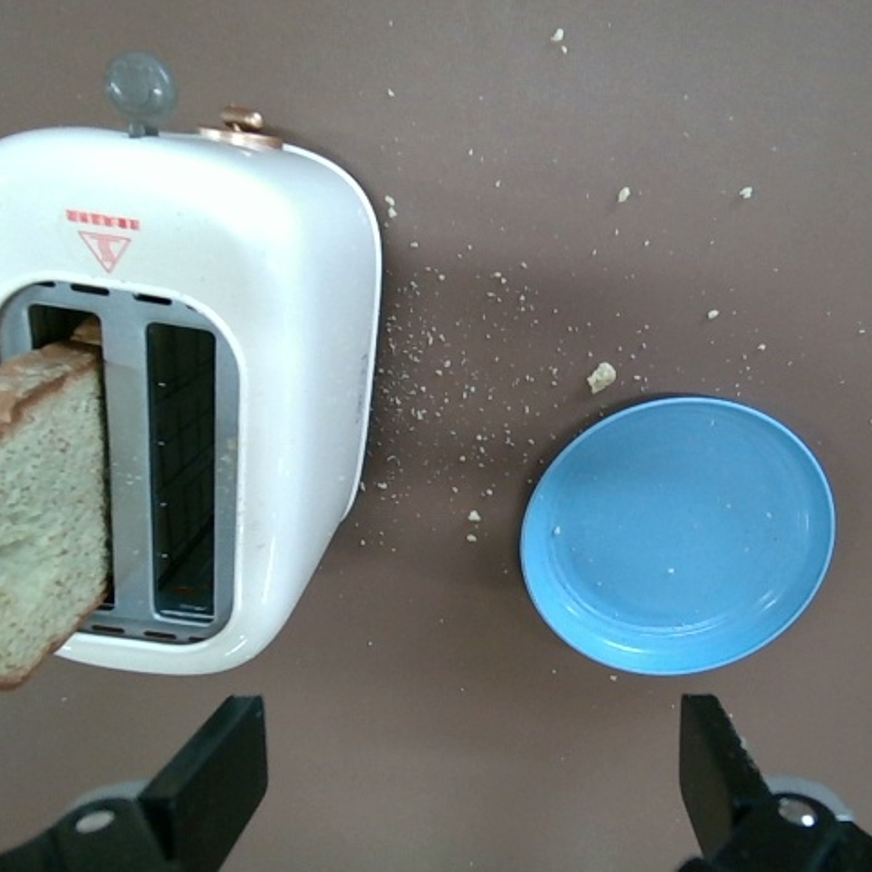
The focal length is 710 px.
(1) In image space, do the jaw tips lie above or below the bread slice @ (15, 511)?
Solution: Below
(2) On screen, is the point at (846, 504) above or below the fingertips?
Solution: Above
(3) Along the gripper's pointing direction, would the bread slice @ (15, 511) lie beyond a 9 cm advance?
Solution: No
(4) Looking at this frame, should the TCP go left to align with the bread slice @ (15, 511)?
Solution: Yes
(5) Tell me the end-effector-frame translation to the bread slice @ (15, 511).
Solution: 15.5 cm left, then 3.4 cm up, then 6.8 cm forward
